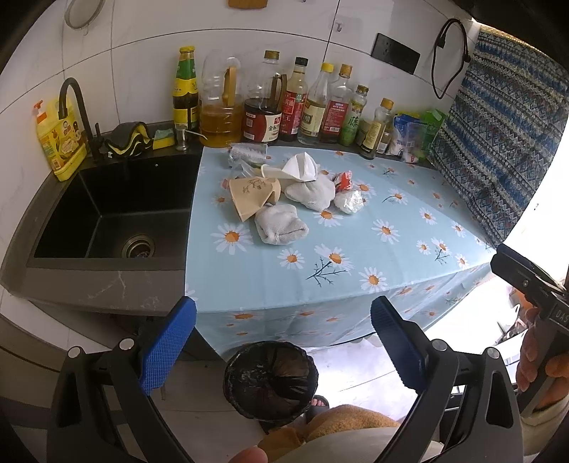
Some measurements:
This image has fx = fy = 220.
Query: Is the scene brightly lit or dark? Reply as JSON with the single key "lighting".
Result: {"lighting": "bright"}
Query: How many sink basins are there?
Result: One sink basin.
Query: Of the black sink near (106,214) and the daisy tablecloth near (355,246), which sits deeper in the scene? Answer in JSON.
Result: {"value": "black sink"}
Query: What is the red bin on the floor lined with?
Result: The bin is black, not red.
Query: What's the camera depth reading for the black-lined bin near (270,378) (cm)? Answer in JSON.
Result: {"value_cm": 61.5}
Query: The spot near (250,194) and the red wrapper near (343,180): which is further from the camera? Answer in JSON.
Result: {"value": "red wrapper"}
